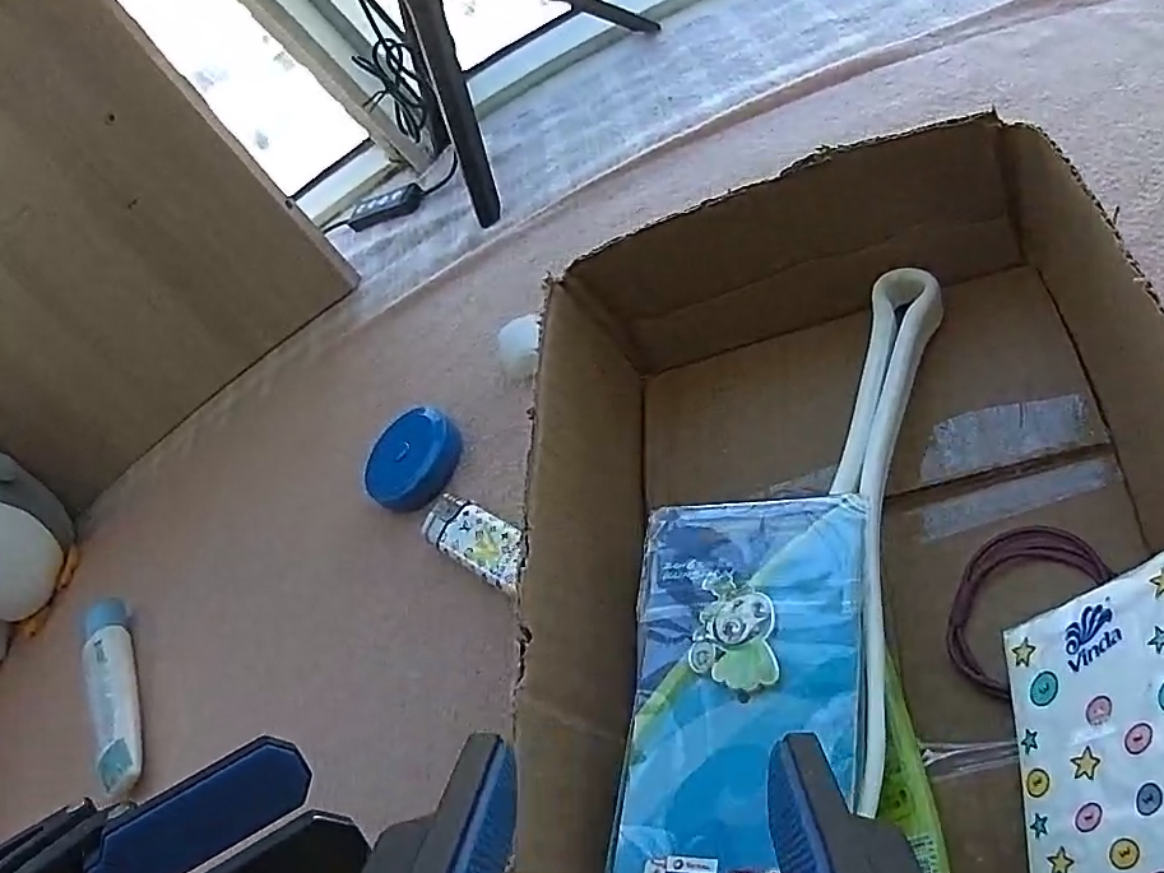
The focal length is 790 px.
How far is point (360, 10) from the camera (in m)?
0.424
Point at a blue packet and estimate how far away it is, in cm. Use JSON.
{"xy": [751, 603], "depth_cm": 19.6}
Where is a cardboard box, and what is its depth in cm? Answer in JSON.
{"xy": [701, 349], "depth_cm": 28.7}
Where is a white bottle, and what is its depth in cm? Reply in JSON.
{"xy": [107, 626], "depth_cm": 42.3}
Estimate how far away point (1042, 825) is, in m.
0.148
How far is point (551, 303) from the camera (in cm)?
25.2
